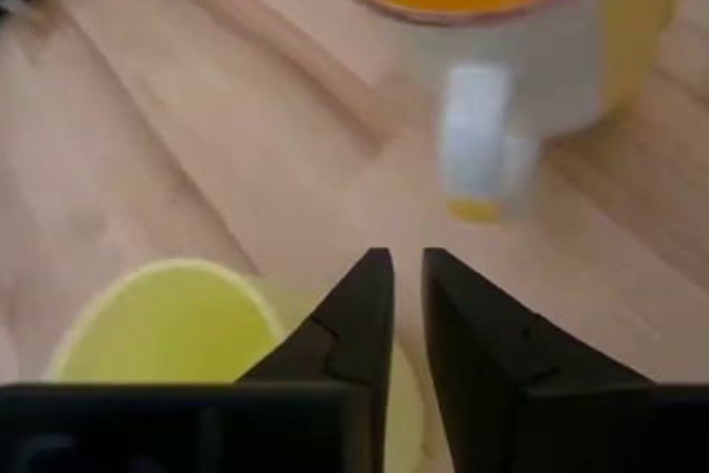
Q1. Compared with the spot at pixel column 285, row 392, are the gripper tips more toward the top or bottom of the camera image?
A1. top

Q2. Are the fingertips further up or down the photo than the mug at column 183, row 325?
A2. up

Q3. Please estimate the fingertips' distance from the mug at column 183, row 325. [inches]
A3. 3.6 inches

